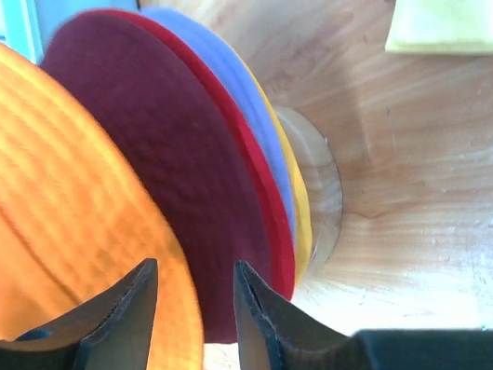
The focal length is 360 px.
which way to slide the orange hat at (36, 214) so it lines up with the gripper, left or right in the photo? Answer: Right.
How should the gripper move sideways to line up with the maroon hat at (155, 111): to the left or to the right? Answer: Left.
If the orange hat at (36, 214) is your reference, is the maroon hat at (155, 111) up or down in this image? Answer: Up.
